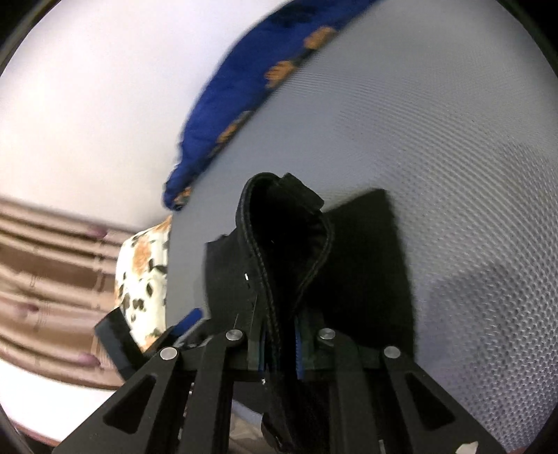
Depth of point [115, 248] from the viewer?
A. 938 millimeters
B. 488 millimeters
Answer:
A.
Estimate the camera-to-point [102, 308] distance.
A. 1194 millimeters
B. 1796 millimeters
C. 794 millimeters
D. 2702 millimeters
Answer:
C.
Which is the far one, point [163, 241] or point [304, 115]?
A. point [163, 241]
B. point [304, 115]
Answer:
A.
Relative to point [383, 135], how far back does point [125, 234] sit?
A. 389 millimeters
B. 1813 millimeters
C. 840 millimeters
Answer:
C.
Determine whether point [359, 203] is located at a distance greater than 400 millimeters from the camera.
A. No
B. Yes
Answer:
A.
